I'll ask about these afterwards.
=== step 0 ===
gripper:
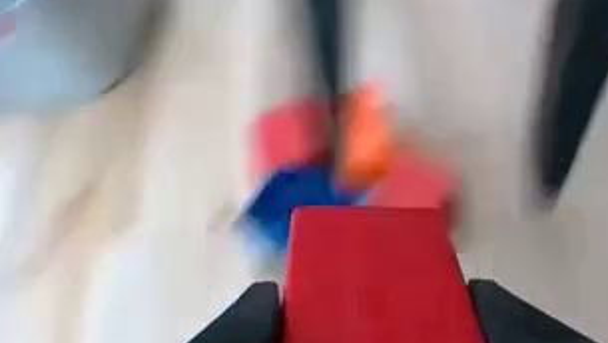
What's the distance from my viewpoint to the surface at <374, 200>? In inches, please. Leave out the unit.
11
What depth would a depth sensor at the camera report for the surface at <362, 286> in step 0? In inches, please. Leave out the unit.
4
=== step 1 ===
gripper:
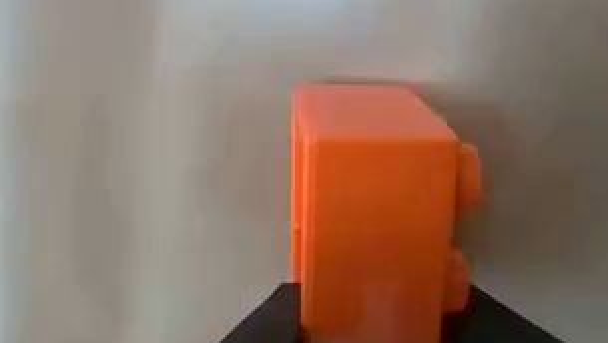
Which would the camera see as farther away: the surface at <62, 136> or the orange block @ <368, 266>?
surface at <62, 136>
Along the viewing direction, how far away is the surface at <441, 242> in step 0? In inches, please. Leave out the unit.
4
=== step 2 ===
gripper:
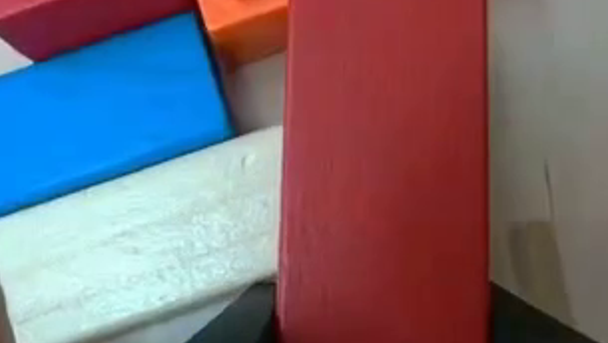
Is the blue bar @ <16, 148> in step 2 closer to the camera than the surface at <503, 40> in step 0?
yep
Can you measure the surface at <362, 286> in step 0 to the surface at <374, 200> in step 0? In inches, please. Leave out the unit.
7
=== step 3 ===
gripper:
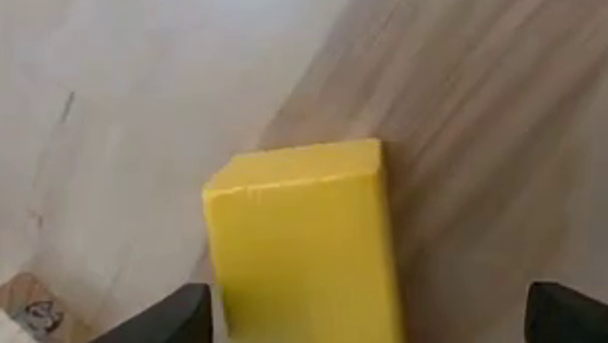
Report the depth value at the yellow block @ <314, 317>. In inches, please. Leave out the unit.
4
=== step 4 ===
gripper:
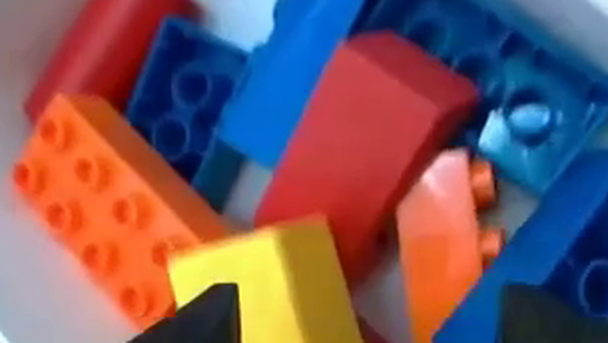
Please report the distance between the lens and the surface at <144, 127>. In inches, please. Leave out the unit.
8
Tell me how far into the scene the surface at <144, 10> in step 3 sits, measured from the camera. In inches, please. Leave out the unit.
5
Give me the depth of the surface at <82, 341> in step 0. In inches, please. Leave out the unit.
12
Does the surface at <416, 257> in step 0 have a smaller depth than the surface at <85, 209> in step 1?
yep
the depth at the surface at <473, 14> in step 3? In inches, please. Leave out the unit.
5
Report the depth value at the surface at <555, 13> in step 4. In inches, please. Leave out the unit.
6
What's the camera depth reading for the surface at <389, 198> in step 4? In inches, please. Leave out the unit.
6
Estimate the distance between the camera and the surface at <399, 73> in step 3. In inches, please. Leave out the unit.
5
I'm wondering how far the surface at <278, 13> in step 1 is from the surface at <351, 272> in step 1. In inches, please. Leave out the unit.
2
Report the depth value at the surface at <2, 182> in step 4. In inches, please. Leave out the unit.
7
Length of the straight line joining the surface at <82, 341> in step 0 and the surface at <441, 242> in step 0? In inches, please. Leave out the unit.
10
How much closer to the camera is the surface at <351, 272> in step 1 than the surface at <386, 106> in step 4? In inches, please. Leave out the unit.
3
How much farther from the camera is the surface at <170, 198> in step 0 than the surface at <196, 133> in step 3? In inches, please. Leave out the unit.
8
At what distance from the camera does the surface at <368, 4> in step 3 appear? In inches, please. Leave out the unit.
5
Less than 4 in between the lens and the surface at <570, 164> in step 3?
nope
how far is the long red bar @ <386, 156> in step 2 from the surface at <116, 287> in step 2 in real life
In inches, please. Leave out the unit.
2
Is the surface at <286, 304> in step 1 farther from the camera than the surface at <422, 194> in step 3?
nope
